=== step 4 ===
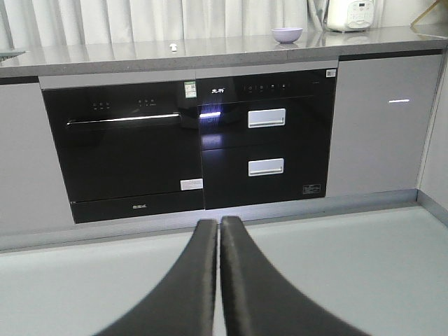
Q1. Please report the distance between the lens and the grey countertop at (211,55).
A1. 134 centimeters

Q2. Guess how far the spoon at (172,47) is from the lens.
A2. 154 centimeters

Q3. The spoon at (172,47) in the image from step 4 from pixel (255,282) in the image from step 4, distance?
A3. 156 centimeters

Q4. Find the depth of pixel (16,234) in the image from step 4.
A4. 156 centimeters

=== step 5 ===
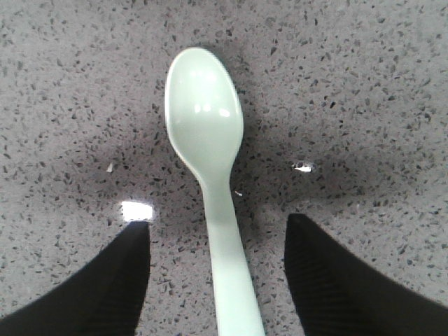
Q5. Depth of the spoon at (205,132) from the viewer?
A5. 16 centimeters

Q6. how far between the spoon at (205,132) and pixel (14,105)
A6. 9 centimeters

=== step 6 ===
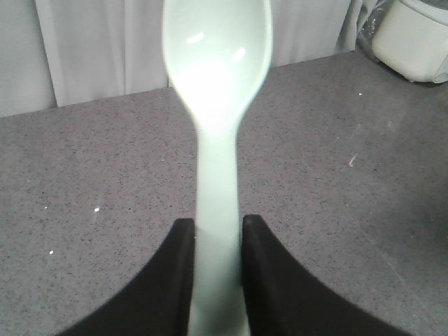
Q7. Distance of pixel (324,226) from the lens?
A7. 57 centimeters

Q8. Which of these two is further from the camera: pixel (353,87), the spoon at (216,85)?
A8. pixel (353,87)

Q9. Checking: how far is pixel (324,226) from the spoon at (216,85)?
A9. 49 centimeters

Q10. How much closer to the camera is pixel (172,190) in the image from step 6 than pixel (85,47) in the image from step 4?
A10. 113 centimeters

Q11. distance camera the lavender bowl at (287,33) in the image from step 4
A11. 147 centimeters

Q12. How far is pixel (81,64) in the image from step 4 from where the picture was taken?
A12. 130 centimeters

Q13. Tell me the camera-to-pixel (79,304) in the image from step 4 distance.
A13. 129 centimeters

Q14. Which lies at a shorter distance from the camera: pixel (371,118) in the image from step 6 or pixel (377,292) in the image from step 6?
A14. pixel (377,292) in the image from step 6

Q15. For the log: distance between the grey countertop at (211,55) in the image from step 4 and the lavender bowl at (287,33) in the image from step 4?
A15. 37 centimeters

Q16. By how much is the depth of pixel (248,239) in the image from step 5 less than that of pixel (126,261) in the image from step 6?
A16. 32 centimeters

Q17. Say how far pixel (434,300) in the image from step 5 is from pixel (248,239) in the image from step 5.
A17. 10 centimeters

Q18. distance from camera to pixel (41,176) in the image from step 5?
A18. 17 centimeters

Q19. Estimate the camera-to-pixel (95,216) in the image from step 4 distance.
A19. 157 centimeters

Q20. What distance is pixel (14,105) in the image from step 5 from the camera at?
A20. 16 centimeters

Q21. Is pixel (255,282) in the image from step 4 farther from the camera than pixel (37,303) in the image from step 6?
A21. no

